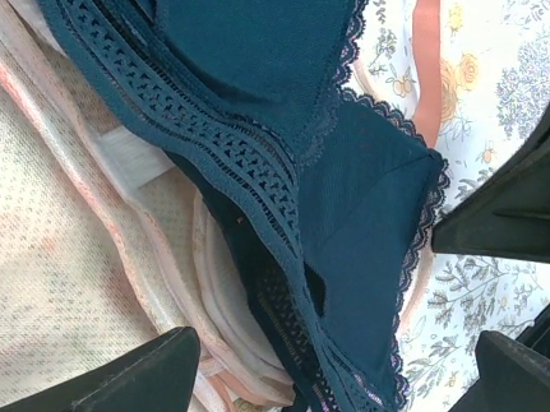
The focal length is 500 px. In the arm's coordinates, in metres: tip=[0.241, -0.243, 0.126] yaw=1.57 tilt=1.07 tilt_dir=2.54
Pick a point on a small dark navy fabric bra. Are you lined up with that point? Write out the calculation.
Small dark navy fabric bra: at (218, 64)
Spot straight below the gripper: (181, 310)
Error right in the picture ≈ -0.008 m, ignoring height (the point only appears right of the landing spot because of the viewpoint)
Error up in the picture ≈ 0.091 m
Picture right, in the arm's axes = (cos(yaw), sin(yaw)) = (cos(1.57), sin(1.57)) = (0.001, 1.000)
Picture up, in the arm's axes = (-sin(yaw), cos(yaw)) = (-1.000, 0.001)
Move = error right * picture right + error up * picture up = -0.008 * (0.001, 1.000) + 0.091 * (-1.000, 0.001) = (-0.091, -0.008) m
Target = tip + move = (0.241, -0.243) + (-0.091, -0.008) = (0.150, -0.251) m
Distance to move = sqrt((-0.091)^2 + (-0.008)^2) = 0.091 m
Lined up (within 0.02 m)? 0.091 >= 0.02, so no
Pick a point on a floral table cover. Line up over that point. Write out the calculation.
Floral table cover: at (513, 22)
Spot straight below the gripper: (181, 310)
Error right in the picture ≈ 0.300 m
Error up in the picture ≈ 0.213 m
Picture right, in the arm's axes = (cos(yaw), sin(yaw)) = (cos(1.57), sin(1.57)) = (0.001, 1.000)
Picture up, in the arm's axes = (-sin(yaw), cos(yaw)) = (-1.000, 0.001)
Move = error right * picture right + error up * picture up = 0.300 * (0.001, 1.000) + 0.213 * (-1.000, 0.001) = (-0.213, 0.300) m
Target = tip + move = (0.241, -0.243) + (-0.213, 0.300) = (0.028, 0.057) m
Distance to move = sqrt((-0.213)^2 + 0.300^2) = 0.368 m
Lined up already (within 0.02 m)? 0.368 >= 0.02, so no
